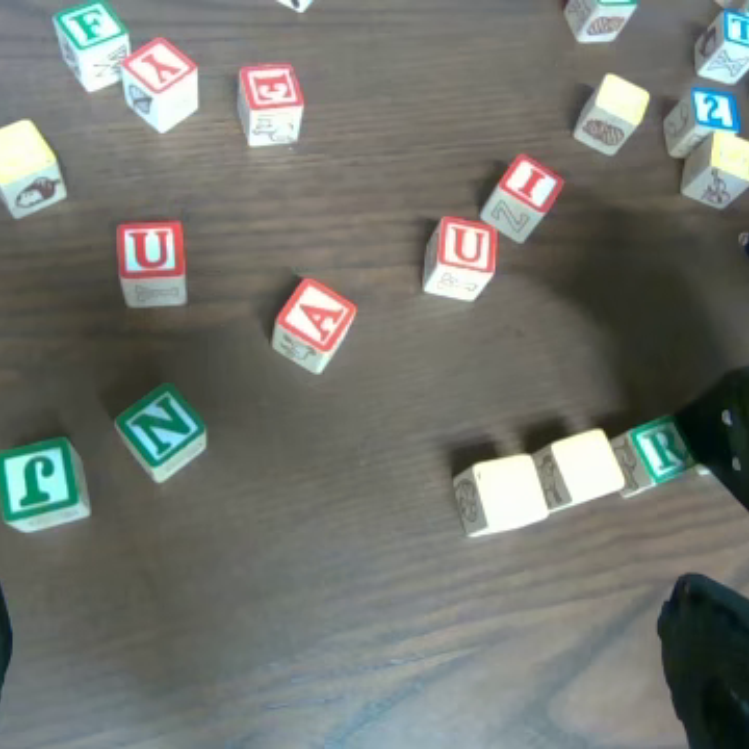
Compute the distance between the fingertips and the green block at column 161, row 425. [cm] A rough figure will do.
21
Compute the distance between the fingertips and the yellow-topped block at column 13, row 148. [cm] A rough figure will do.
31
Compute the distance between the fingertips and the cube at column 40, row 469. [cm] A rough figure will do.
21
